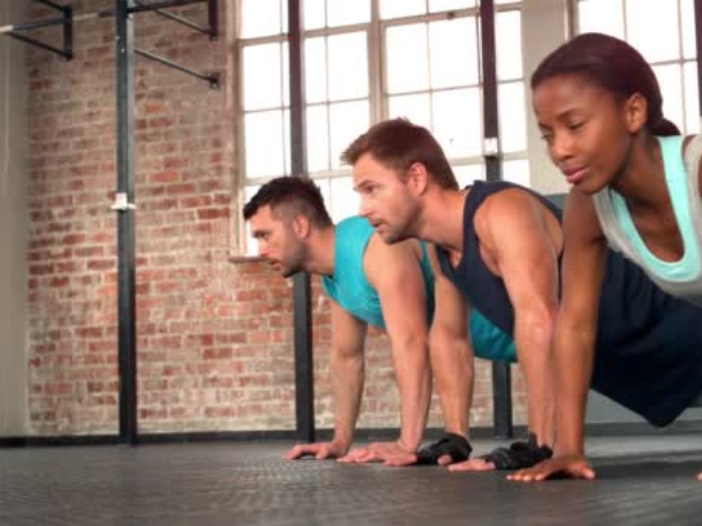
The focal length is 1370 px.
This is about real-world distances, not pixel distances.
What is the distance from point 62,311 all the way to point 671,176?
6.81 metres

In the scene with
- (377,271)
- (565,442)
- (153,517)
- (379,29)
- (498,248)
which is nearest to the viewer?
(153,517)

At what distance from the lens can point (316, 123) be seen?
26.7 ft

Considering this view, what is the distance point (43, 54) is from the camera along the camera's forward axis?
8611mm

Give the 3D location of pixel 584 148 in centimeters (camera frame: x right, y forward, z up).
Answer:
(34, 199, 17)

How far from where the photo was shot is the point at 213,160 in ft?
26.8

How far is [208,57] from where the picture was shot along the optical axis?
8175 millimetres

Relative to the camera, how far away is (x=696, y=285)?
2163 mm

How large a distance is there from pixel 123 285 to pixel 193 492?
13.2 feet

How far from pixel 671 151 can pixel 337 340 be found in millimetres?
1835

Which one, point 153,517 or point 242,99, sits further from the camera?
point 242,99

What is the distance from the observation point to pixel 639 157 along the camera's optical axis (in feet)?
6.76

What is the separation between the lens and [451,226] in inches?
115

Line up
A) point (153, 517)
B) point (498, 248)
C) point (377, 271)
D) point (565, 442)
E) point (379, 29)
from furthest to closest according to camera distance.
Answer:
point (379, 29)
point (377, 271)
point (498, 248)
point (565, 442)
point (153, 517)

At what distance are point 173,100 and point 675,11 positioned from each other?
2.99 metres

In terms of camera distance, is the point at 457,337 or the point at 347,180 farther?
the point at 347,180

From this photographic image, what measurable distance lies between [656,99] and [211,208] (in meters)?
6.21

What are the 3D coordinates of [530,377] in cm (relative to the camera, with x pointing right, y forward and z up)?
(36, 274, -23)

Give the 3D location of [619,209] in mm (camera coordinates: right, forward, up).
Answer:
(427, 2167, 84)

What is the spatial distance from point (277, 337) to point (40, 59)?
2401 mm

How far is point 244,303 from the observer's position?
801 centimetres

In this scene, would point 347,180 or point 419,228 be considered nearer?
point 419,228

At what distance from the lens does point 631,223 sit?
2.17 meters
